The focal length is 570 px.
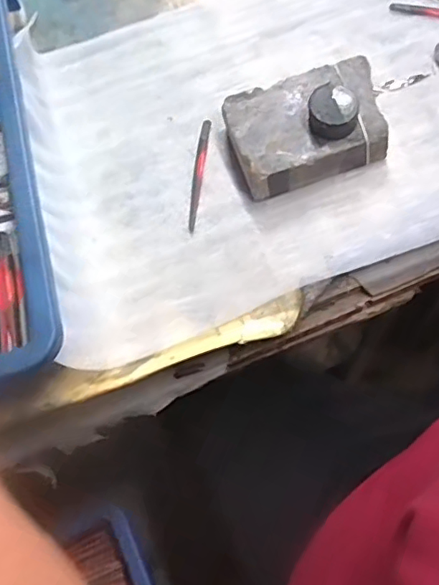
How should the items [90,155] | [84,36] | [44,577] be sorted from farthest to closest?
[84,36], [90,155], [44,577]

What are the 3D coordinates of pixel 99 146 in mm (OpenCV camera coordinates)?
(-97, -125, 500)

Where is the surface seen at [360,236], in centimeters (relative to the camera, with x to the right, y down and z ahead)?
(11.1, -4.4, 42.9)

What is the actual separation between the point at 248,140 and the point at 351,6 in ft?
0.666

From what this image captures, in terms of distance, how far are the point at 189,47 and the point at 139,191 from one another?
15.2 cm

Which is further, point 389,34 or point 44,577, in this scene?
point 389,34

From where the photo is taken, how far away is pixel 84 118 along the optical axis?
509mm

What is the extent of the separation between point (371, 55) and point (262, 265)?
0.234 meters

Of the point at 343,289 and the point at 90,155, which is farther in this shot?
the point at 90,155

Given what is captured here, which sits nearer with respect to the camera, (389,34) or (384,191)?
(384,191)

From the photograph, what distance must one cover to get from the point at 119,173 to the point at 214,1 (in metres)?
0.202

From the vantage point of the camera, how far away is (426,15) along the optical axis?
1.643 feet

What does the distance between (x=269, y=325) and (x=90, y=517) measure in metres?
0.267

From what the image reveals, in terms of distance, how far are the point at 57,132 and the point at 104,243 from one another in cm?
11.3

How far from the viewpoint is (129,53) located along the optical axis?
527 millimetres

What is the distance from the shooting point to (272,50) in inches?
20.17

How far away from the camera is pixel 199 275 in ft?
1.465

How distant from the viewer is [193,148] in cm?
49.1

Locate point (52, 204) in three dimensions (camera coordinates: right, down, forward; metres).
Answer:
(-0.124, -0.070, 0.467)

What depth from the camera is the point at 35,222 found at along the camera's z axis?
40.3 centimetres

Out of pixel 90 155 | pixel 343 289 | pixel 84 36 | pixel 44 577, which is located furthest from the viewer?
pixel 84 36

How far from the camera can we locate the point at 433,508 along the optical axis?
26.1cm

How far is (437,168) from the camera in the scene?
44.9cm
